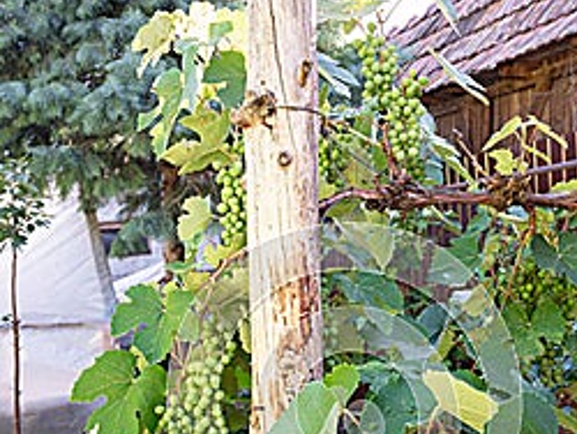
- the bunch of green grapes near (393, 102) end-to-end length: 17cm
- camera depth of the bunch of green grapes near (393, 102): 156cm
